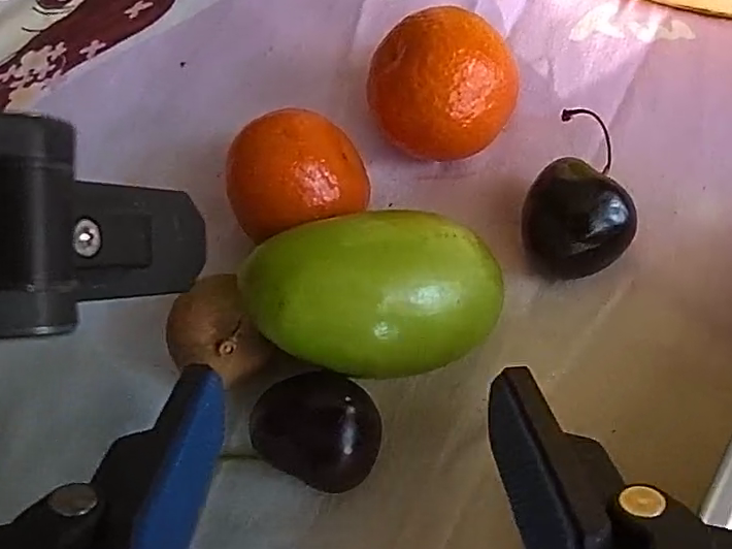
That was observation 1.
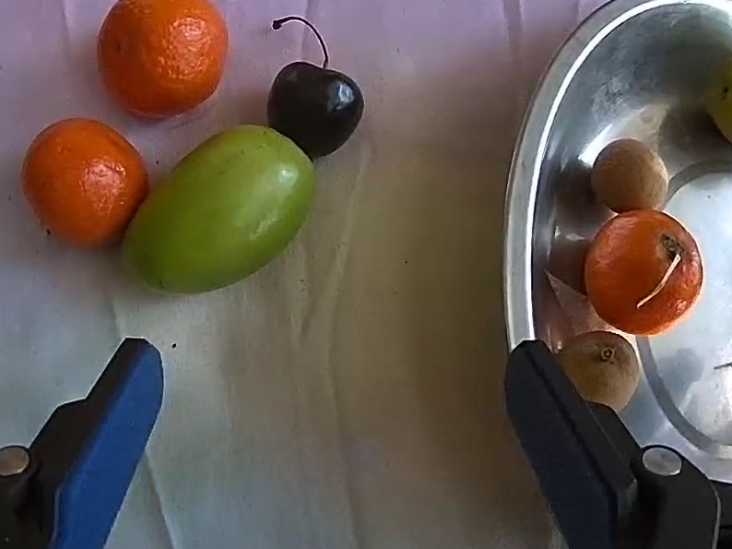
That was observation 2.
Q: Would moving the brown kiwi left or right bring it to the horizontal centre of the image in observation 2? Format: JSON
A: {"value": "left"}
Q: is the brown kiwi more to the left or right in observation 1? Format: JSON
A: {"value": "left"}
